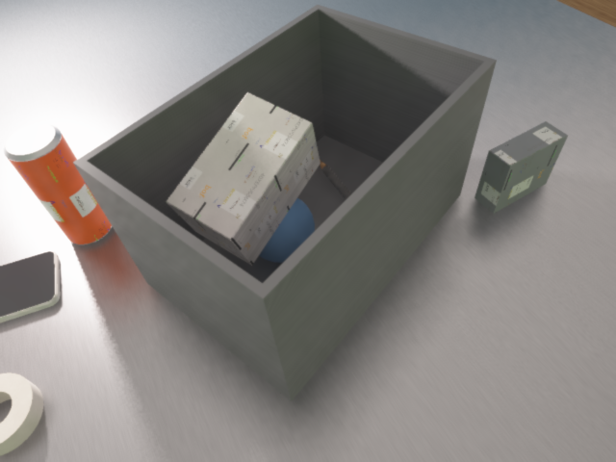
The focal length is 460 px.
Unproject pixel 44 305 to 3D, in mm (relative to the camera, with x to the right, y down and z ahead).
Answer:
(-267, 76, 470)

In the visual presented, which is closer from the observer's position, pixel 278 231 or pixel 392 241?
pixel 392 241

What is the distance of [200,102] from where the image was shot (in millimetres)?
419

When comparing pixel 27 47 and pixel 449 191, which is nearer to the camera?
pixel 449 191

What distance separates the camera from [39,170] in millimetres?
435

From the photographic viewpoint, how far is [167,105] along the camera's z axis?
1.294 ft

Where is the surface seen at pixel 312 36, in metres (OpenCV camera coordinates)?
(0.005, -0.209, 0.499)

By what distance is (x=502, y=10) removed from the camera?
2.617 feet

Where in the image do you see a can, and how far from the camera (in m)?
[57,182], 0.452 m

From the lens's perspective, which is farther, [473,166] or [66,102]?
[66,102]

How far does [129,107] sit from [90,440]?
476 millimetres

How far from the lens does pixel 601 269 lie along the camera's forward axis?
46.0 centimetres

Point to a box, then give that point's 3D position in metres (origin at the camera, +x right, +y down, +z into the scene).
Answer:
(247, 177), at (-0.049, -0.043, 0.375)

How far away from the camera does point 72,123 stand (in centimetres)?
67.4

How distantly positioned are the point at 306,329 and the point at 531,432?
20.1 cm

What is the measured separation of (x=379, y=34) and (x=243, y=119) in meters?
0.171

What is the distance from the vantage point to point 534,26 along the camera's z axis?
0.757 m

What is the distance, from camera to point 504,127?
0.604m

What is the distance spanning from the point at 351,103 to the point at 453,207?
168 millimetres
